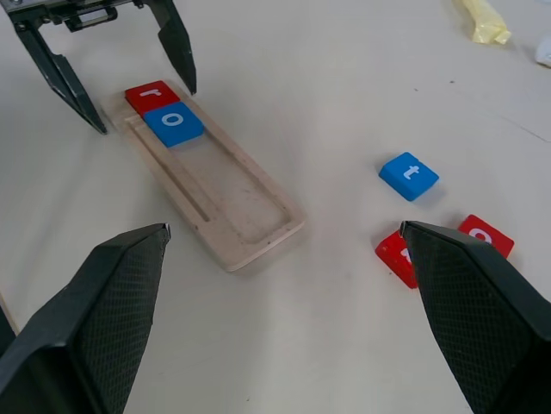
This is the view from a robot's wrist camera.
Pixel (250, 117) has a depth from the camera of 0.27 meters.
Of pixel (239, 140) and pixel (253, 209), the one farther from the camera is pixel (239, 140).
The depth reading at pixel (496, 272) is 0.07 meters.
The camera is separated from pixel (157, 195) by 0.23 meters.
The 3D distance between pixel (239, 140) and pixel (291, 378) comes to 0.16 meters.
